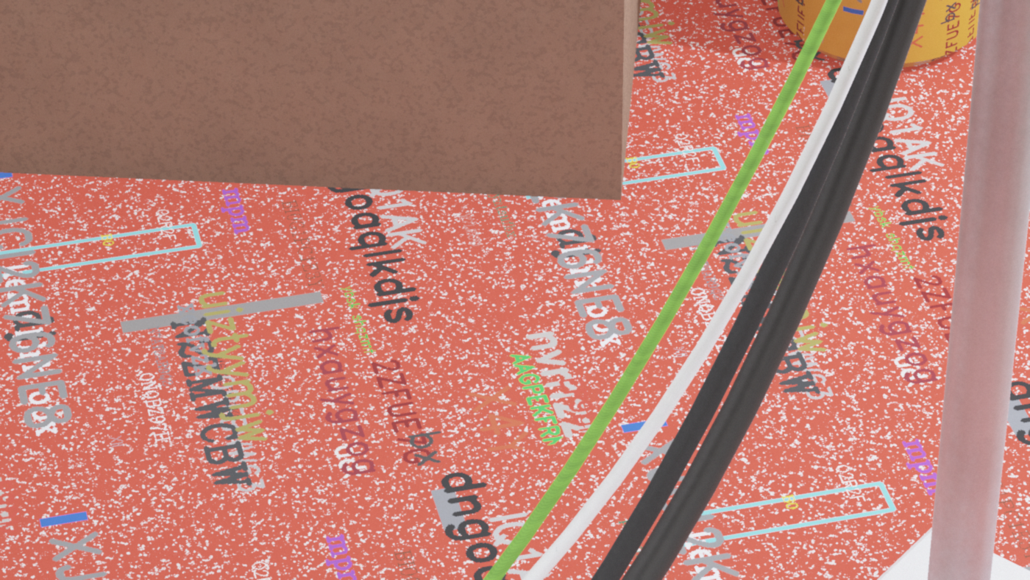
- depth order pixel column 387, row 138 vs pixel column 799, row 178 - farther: Pixel column 387, row 138
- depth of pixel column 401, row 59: 1.188 metres
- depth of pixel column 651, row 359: 1.147 metres
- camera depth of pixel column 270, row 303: 1.172 metres
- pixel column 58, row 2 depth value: 1.186 metres
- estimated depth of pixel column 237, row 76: 1.199 metres
